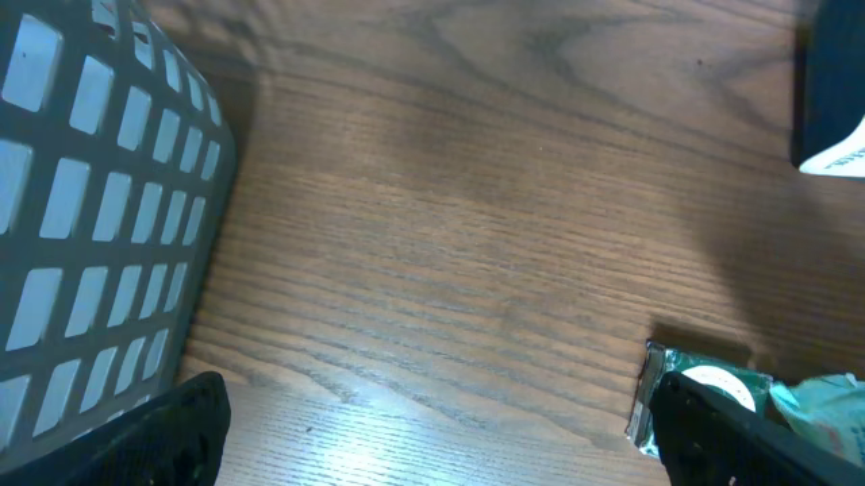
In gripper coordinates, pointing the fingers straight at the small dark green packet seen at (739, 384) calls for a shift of 17 cm to the right and 11 cm down.
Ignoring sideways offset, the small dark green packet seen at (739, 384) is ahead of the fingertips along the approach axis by 12 cm.
